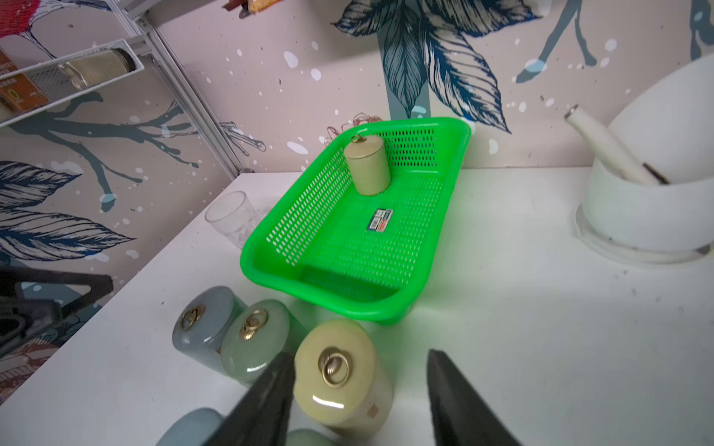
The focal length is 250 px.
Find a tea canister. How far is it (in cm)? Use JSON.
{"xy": [343, 392], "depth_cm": 19.8}
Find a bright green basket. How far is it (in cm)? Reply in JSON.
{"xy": [313, 254], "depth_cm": 44.8}
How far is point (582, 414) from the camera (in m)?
0.219
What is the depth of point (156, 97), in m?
0.634
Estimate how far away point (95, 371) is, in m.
0.409
